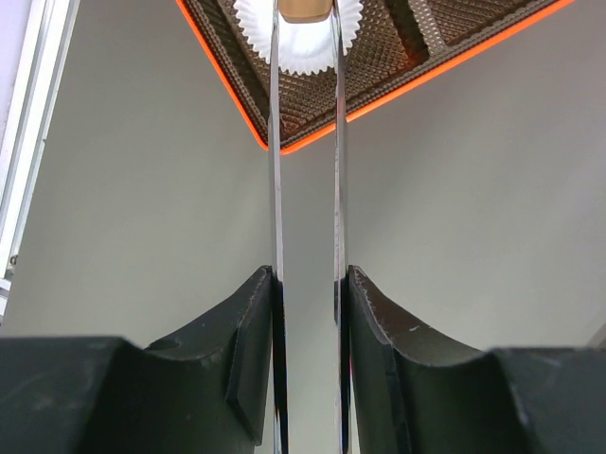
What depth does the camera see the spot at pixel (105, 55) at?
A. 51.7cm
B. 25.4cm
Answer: B. 25.4cm
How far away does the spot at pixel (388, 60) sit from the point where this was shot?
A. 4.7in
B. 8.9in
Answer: B. 8.9in
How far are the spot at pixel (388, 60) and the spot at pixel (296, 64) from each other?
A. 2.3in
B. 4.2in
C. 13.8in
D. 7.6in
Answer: A. 2.3in
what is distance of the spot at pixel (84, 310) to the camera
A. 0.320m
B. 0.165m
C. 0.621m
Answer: A. 0.320m
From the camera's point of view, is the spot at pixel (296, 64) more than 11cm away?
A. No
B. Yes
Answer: B. Yes
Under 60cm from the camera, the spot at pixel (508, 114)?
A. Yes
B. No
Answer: A. Yes
